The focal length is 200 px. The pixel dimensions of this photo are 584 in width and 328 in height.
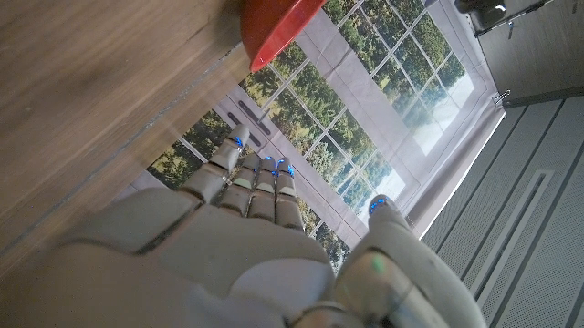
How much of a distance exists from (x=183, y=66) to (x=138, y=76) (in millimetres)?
66

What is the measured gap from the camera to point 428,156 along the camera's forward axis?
0.857 meters

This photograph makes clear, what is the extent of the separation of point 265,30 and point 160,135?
0.998 ft

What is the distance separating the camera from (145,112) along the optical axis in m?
0.274

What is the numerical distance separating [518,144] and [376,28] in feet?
5.419

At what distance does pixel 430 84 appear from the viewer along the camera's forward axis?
32.92 inches

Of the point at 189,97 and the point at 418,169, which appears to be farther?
the point at 418,169

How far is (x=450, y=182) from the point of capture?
2.879 feet

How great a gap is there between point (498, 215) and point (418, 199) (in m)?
0.950

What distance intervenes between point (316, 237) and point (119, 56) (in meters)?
0.678

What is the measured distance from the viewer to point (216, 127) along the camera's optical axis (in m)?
0.592

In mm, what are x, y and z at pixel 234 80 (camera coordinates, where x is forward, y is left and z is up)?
(537, 159, 221)

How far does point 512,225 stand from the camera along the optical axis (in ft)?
4.108

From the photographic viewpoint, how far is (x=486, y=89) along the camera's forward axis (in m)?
0.935

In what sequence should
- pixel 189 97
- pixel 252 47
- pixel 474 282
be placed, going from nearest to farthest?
pixel 252 47 < pixel 189 97 < pixel 474 282

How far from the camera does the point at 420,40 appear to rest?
80.8 centimetres

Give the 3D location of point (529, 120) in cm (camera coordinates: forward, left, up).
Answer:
(162.6, -186.1, 37.3)

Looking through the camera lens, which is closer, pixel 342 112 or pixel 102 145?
pixel 102 145

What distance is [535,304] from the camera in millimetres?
997

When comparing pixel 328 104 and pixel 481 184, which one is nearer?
pixel 328 104

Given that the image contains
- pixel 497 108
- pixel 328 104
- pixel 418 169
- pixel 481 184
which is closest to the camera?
pixel 328 104

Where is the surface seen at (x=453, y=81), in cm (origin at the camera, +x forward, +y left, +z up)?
(87.4, -67.4, 35.6)

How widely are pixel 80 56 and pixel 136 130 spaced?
0.604ft
